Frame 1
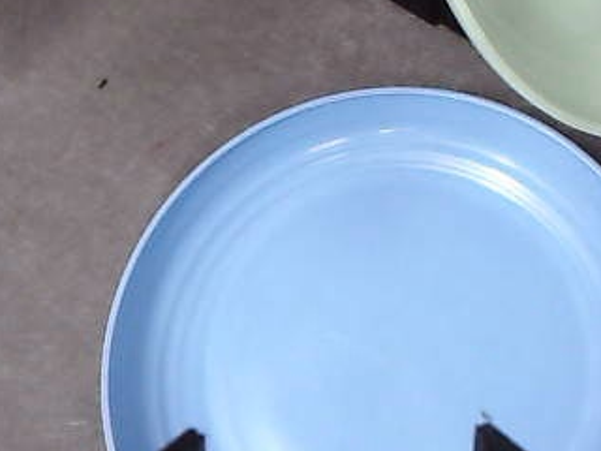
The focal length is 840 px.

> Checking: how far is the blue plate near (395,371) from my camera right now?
30.3 cm
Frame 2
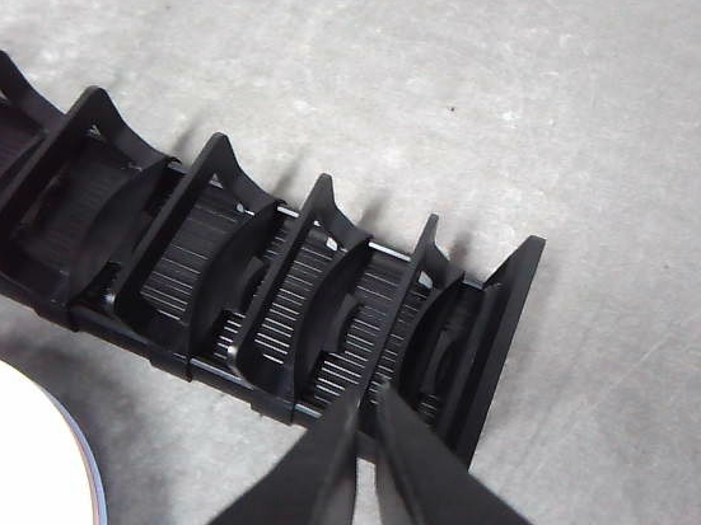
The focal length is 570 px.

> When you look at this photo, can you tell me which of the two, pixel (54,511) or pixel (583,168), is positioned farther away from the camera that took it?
Pixel (583,168)
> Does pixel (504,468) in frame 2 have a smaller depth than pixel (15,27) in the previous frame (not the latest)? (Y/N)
Y
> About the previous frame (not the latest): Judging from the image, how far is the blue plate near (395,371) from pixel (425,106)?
9.8 cm
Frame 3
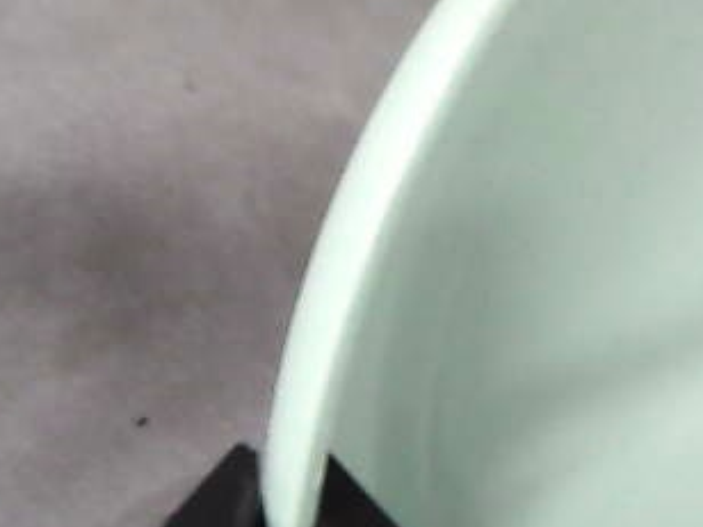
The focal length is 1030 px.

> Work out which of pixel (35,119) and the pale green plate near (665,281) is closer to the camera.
The pale green plate near (665,281)
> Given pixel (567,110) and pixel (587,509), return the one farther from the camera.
Pixel (587,509)
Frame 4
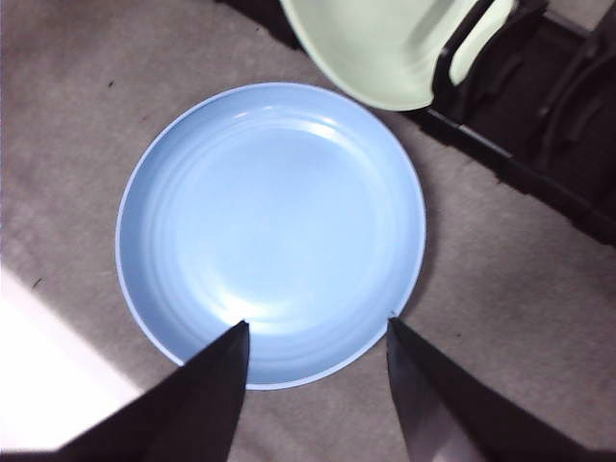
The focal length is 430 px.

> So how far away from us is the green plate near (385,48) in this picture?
28.2 cm
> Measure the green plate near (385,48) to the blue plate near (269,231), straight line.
14.3 cm
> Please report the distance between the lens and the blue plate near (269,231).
30.1 cm
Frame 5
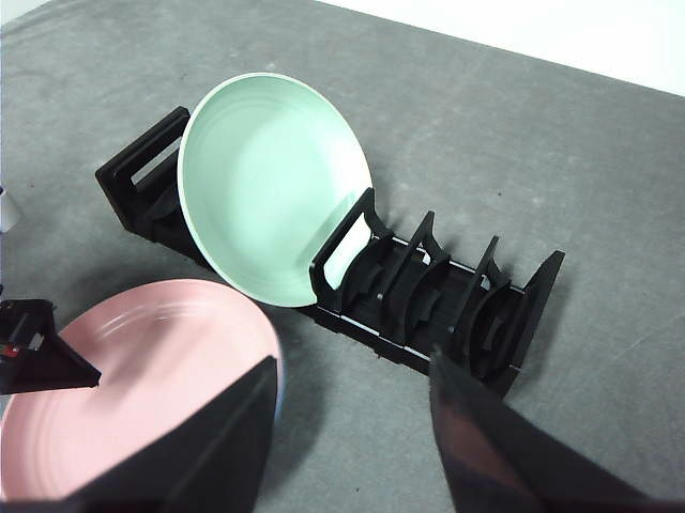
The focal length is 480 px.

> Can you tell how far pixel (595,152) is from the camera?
57.5 cm
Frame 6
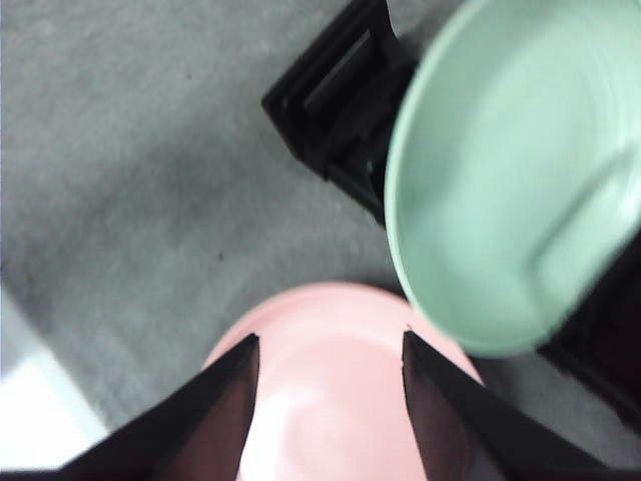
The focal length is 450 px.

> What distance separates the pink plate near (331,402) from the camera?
31.6 cm
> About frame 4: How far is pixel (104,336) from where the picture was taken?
29.9 cm
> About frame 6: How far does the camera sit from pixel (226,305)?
35.5 cm
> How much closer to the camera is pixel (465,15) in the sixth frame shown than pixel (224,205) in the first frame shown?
14.1 cm
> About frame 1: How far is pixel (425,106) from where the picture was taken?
31.1 cm
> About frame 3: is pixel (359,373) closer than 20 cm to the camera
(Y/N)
Y
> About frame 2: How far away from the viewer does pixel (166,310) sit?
31.1 cm
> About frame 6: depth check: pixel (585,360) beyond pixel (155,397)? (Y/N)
N
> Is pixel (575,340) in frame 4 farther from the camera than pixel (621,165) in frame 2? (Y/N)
N
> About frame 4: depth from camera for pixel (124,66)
34.4 cm
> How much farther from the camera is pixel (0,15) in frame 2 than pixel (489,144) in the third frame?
29.8 cm
